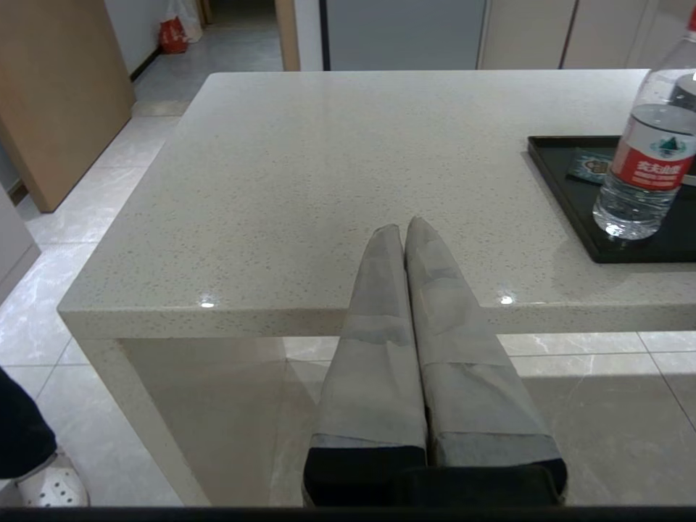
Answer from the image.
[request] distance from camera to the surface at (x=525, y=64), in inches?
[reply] The camera is 86.2 inches from the surface at (x=525, y=64).
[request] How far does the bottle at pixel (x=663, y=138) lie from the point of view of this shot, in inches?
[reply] Roughly 16.3 inches from the viewpoint.
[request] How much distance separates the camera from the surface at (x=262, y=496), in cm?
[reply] Looks like 113.8 centimeters.
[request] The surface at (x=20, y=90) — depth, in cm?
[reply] Looks like 211.6 centimeters.
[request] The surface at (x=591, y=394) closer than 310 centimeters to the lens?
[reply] Yes.
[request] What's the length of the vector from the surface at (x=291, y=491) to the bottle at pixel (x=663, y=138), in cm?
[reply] My estimate is 115.7 centimeters.
